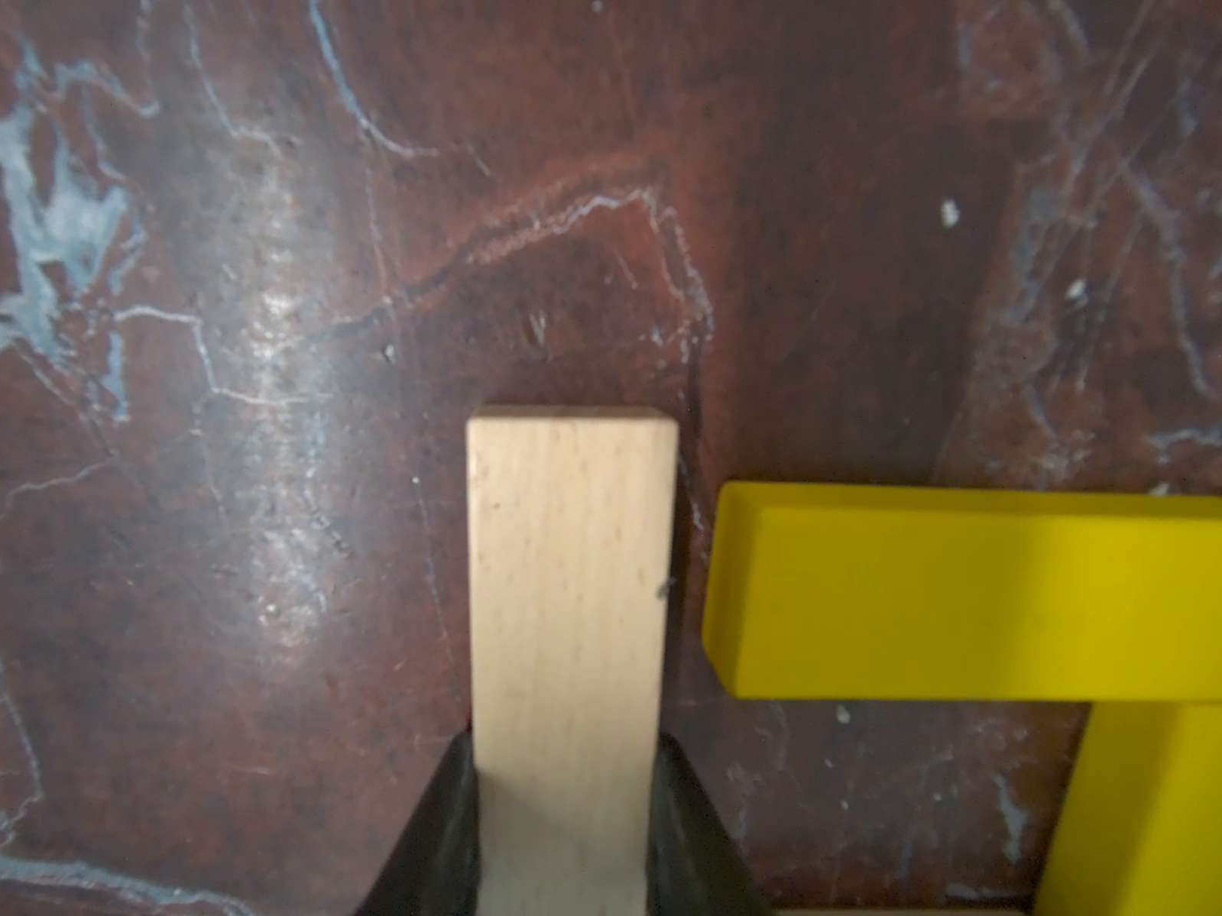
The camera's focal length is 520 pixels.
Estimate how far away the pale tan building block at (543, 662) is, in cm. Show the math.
True span ≈ 2.9 cm
Opposite edges: (471, 662), (662, 662)
Span in the image = 662 - 471 = 191 px
Distance = focal length × true span / span in the image = 520 × 2.9 / 191 = 7.9 cm
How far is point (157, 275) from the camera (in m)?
0.08
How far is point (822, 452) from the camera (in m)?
0.09
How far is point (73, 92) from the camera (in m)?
0.07
